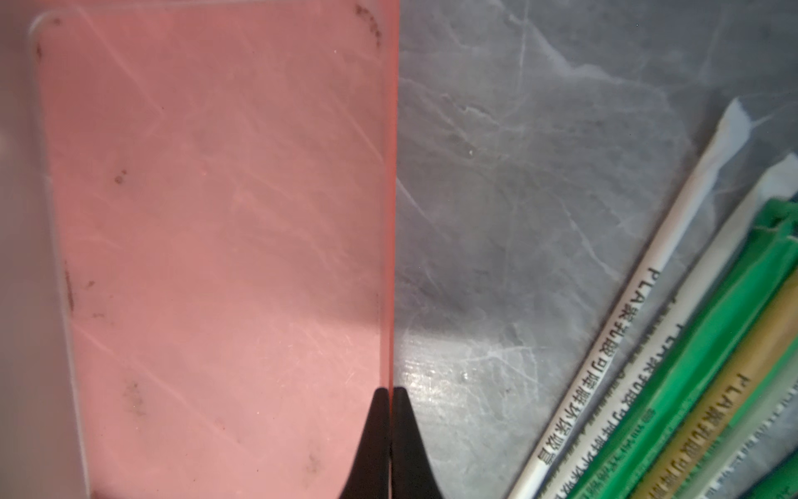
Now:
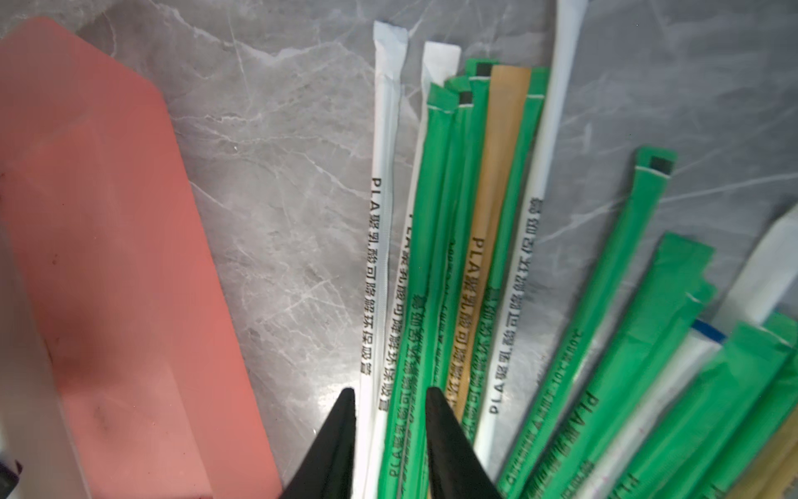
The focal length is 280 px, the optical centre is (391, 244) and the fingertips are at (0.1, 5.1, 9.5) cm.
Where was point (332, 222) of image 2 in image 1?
[562, 288]
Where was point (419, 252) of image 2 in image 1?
[676, 369]
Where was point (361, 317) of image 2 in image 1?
[557, 400]
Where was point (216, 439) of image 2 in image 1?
out of view
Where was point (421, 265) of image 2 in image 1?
[671, 381]
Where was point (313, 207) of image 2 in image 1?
[545, 263]
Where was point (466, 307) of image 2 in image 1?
[699, 437]
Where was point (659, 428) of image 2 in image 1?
out of view
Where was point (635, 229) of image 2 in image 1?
out of view
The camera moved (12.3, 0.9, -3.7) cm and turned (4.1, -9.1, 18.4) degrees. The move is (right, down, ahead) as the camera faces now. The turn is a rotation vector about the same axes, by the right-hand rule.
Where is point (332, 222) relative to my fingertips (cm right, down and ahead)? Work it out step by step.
Match in image 1: (562, 288)
Lens distortion: small
With the camera's turn undone = (562, 288) rotated by (-4.1, 9.1, -18.4) degrees = (641, 243)
Shift in x = 641 − 332 = 309 px
Pixels from centre = 641 − 391 = 250 px
Depth = (focal length × move right − pixels from centre × move ahead) ÷ shift = (280 × 12.3 − 250 × (-3.7)) ÷ 309 = (3444 − (-925)) ÷ 309 = 4369 ÷ 309 = 14.1 cm
Right of the camera = (x − centre x) × depth ÷ focal length = (332 − 391) × 14.1 ÷ 280 = -3.0 cm
Down from the camera = (y − centre y) × depth ÷ focal length = (222 − 244) × 14.1 ÷ 280 = -1.1 cm
Offset = (right, down, depth) − fingertips = (-3.0, -1.1, 14.1) − (0.1, 5.1, 9.5) = (-3.1, -6.2, 4.6) cm
Is that point where the fingertips would close? no
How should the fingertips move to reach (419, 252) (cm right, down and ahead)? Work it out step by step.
Match in image 1: (676, 369)
Lens distortion: small
With the camera's turn undone = (676, 369) rotated by (-4.1, 9.1, -18.4) degrees = (833, 294)
Shift in x = 833 − 419 = 414 px
Pixels from centre = 833 − 391 = 442 px
Depth = (focal length × move right − pixels from centre × move ahead) ÷ shift = (280 × 12.3 − 442 × (-3.7)) ÷ 414 = (3444 − (-1635.4)) ÷ 414 = 5079.4 ÷ 414 = 12.3 cm
Right of the camera = (x − centre x) × depth ÷ focal length = (419 − 391) × 12.3 ÷ 280 = 1.2 cm
Down from the camera = (y − centre y) × depth ÷ focal length = (252 − 244) × 12.3 ÷ 280 = 0.4 cm
Offset = (right, down, depth) − fingertips = (1.2, 0.4, 12.3) − (0.1, 5.1, 9.5) = (1.1, -4.7, 2.8) cm
Is that point where the fingertips would close? no
